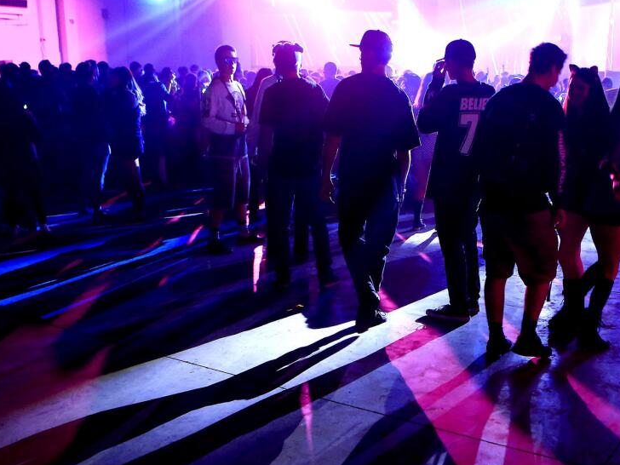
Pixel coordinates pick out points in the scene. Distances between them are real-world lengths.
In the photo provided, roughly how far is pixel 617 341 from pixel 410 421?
6.85 feet

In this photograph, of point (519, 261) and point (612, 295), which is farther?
point (612, 295)

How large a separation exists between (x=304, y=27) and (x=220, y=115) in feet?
85.1

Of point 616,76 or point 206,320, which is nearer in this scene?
point 206,320

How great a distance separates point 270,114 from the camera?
18.8 ft

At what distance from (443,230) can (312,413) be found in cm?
193

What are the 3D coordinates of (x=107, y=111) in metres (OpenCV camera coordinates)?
(-2.66, -1.60, 8.94)

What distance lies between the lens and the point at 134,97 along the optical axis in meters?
9.17

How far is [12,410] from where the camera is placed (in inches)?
152

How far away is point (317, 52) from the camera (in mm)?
32884

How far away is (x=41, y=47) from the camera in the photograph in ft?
58.7

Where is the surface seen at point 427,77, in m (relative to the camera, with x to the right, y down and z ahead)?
(1.70, -2.23, 9.56)

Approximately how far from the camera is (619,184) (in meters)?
4.18

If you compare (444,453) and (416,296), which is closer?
(444,453)

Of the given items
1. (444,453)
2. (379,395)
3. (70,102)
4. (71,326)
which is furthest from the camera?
(70,102)

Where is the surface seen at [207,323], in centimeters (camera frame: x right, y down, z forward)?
(-80, 71, 521)

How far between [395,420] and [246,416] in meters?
0.83

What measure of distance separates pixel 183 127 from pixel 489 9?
2151 centimetres

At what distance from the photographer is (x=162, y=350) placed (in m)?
4.69

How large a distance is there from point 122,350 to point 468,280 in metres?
2.75

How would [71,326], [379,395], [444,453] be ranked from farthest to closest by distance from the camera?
[71,326] > [379,395] > [444,453]

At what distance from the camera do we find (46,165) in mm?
11637

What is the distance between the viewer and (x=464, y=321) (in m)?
5.16
